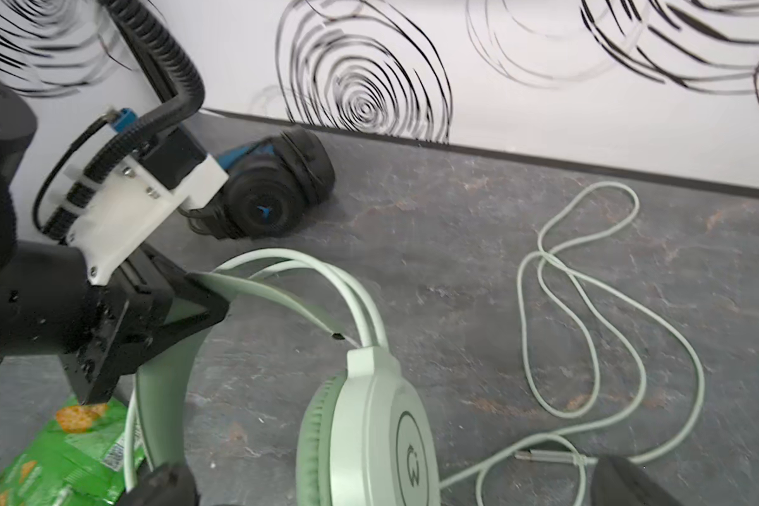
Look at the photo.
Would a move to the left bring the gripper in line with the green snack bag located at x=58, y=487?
yep
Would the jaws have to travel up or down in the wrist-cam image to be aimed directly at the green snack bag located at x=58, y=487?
down
